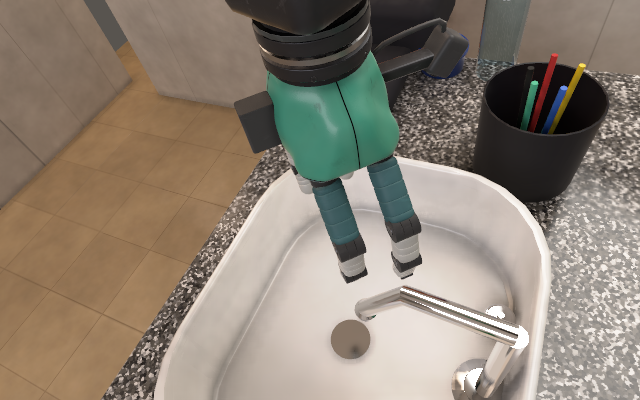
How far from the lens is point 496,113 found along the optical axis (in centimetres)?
64.9

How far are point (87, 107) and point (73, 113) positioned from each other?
0.302ft

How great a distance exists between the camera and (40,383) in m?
1.478

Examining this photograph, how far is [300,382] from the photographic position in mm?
502

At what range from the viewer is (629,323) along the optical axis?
491mm

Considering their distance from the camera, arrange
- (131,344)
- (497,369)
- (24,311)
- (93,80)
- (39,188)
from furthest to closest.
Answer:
(93,80)
(39,188)
(24,311)
(131,344)
(497,369)

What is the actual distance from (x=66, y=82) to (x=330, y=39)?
2507 mm

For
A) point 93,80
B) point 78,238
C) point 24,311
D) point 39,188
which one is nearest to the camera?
point 24,311

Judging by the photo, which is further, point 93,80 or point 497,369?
point 93,80

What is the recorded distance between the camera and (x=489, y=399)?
45.2cm

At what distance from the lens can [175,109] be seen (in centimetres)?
234.5

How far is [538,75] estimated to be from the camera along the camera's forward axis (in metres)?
0.600

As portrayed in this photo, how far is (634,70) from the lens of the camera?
1.285m

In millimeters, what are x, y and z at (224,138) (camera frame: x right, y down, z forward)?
(-488, -314, 2126)

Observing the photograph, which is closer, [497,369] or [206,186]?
[497,369]

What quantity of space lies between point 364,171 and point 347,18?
379 mm

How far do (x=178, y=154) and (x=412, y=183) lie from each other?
178.0 cm

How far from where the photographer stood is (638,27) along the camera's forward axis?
119.1 cm

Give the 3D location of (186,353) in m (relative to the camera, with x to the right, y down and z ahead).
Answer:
(-0.142, 0.163, 0.442)

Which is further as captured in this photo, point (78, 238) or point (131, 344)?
point (78, 238)

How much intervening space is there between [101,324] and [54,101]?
1292 mm

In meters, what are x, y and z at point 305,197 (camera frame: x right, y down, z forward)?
(-0.021, -0.004, 0.593)

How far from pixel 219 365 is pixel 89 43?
7.756ft
